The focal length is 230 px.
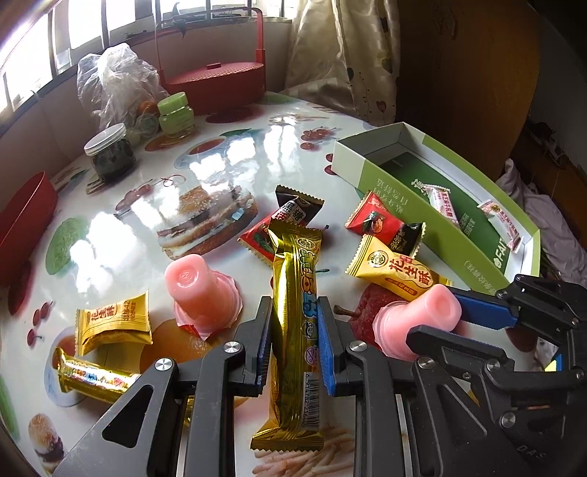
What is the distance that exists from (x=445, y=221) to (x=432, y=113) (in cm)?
84.7

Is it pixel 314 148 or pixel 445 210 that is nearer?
pixel 445 210

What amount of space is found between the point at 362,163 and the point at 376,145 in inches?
3.47

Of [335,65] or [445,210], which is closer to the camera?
[445,210]

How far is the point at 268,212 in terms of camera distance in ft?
0.615

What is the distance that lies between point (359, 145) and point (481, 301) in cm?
19.7

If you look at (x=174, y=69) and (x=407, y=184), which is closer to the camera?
(x=407, y=184)

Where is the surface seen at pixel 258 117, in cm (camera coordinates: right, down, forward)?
(-5.3, -20.7, 31.7)

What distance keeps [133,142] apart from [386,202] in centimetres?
37.7

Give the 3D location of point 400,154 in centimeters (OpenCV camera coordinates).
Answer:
(14.4, -12.2, 25.6)

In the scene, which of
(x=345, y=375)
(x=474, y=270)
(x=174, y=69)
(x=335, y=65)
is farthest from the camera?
(x=335, y=65)

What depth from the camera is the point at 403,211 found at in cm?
17.5

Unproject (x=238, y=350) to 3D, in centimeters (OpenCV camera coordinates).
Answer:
(-2.0, 3.8, 7.6)

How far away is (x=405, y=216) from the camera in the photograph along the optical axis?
6.90 inches

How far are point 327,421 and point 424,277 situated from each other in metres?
0.109

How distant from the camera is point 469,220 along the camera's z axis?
0.624ft

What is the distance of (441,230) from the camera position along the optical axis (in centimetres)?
14.9

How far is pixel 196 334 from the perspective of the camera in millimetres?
125

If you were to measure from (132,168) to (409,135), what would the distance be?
382 millimetres

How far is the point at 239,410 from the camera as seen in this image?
0.330 ft

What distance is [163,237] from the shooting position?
0.558 feet

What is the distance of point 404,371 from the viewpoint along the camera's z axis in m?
0.066

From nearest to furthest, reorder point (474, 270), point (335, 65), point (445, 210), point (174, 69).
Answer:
point (474, 270) → point (445, 210) → point (174, 69) → point (335, 65)
